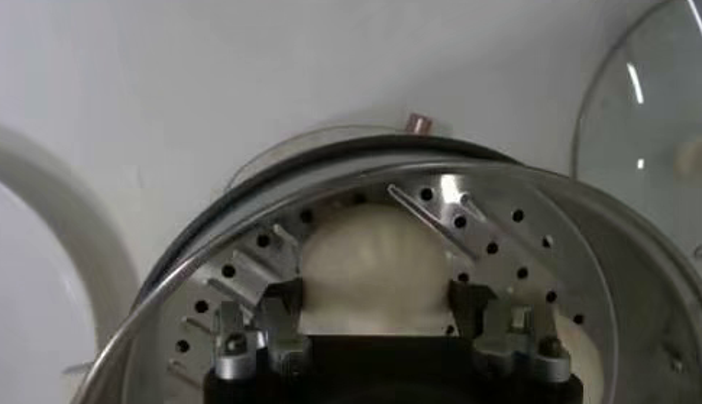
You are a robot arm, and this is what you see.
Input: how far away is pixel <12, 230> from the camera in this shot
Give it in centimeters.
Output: 33.1
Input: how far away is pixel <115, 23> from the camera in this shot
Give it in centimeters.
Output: 33.0
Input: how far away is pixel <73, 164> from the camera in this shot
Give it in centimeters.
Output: 34.7
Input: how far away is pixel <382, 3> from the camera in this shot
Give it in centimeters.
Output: 35.6
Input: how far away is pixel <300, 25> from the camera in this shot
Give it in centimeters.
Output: 35.0
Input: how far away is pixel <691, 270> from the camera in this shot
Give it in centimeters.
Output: 19.6
